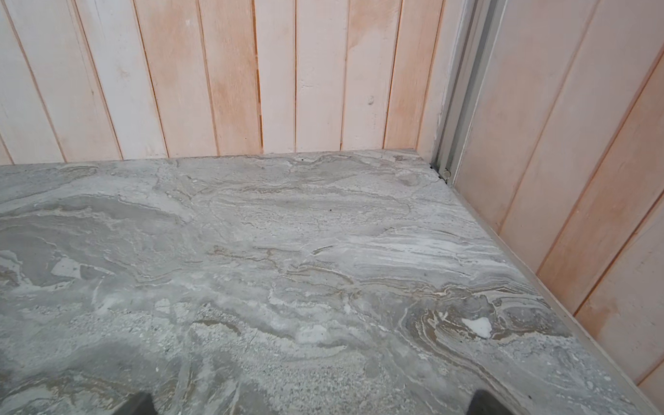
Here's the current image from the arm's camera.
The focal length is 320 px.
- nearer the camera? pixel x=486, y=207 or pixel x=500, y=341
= pixel x=500, y=341
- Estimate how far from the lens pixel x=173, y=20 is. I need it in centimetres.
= 39.2
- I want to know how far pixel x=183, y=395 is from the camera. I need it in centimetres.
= 19.6
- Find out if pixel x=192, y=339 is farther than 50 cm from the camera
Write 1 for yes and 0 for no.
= 0
